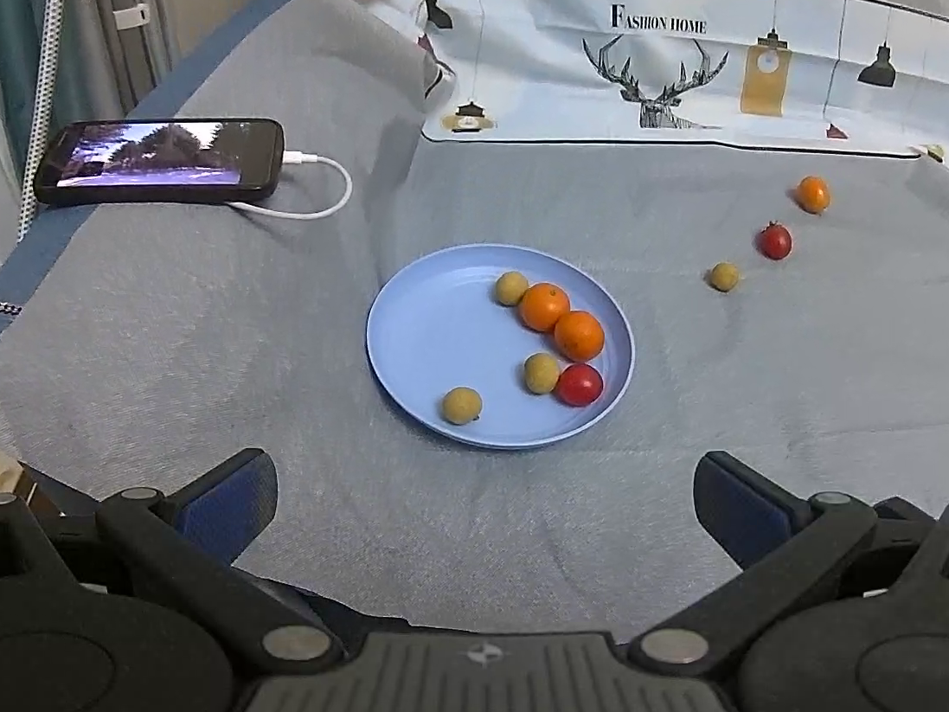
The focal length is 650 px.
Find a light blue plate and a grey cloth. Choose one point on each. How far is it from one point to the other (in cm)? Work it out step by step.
Light blue plate: at (438, 329), depth ≈ 49.0 cm
Grey cloth: at (870, 364), depth ≈ 49.7 cm
Gap in the image plane ≈ 37.7 cm
Depth gap = 49.7 − 49.0 = 0.7 cm
Total distance = √(gap in the image plane² + depth gap²) = √(37.7² + 0.7²) = 37.7 cm
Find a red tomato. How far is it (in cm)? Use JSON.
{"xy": [577, 388], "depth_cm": 44.3}
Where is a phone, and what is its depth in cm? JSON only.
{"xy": [97, 161], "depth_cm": 33.9}
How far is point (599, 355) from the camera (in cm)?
48.2
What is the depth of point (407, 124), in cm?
58.0
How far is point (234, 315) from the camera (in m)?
0.330
